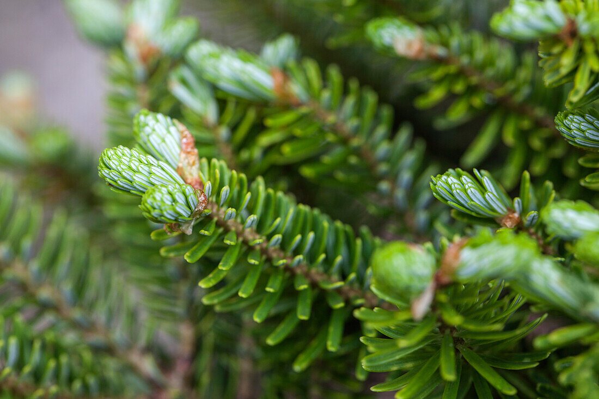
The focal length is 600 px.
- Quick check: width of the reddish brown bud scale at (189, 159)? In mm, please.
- 5mm
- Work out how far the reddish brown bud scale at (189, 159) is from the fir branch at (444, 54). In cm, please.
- 9.2cm
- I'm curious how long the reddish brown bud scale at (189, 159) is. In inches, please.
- 0.7in
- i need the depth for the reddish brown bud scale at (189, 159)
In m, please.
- 0.158m
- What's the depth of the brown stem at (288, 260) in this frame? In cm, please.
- 16.9cm
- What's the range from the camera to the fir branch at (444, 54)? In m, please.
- 0.195m
